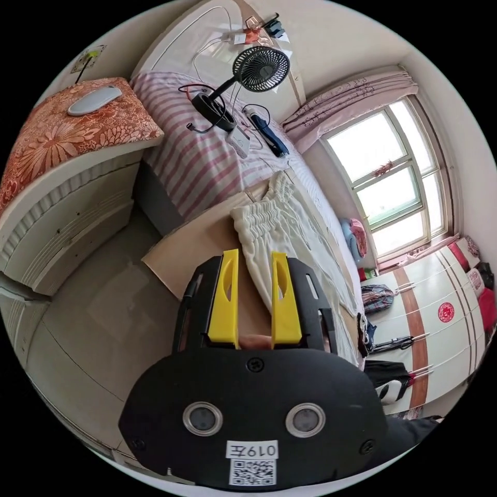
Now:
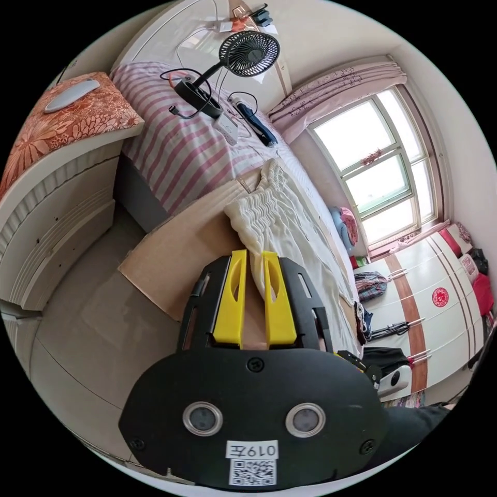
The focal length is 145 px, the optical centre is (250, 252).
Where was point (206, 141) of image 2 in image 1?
[219, 154]
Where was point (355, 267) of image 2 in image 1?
[363, 279]
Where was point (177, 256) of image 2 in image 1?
[189, 254]
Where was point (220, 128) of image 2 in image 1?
[233, 142]
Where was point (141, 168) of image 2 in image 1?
[159, 175]
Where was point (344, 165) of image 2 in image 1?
[355, 177]
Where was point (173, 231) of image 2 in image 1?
[188, 234]
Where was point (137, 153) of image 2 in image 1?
[156, 161]
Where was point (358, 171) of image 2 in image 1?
[370, 182]
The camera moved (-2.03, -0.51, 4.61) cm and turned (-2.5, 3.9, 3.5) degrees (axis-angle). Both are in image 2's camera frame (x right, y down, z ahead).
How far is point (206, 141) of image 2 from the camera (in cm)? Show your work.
Same point in image 1: (219, 154)
Lens distortion: too large to triangulate
Estimated depth ≈ 34.0 cm
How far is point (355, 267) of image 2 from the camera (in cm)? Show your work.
Same point in image 1: (363, 279)
Lens distortion: too large to triangulate
Estimated depth ≈ 302.0 cm
